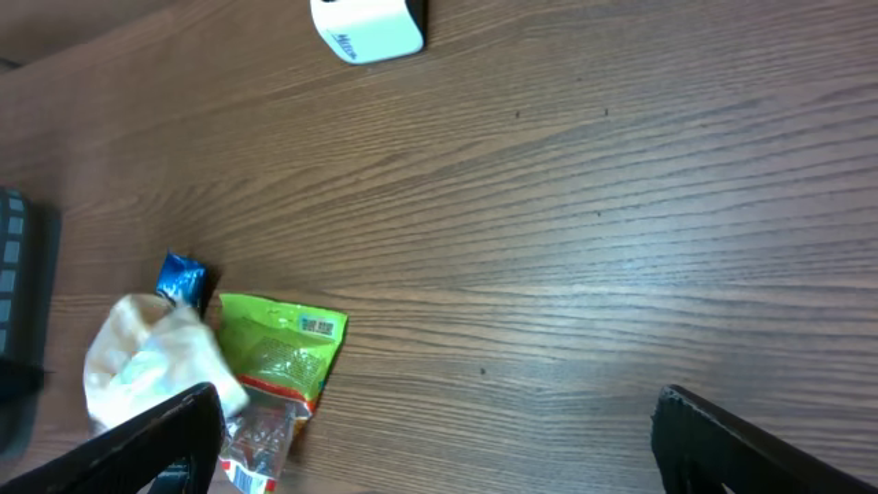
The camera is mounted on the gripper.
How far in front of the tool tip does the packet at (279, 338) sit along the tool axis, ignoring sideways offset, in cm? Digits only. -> 25.7
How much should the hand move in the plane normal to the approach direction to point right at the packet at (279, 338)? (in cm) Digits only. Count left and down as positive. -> (14.2, 17.2)
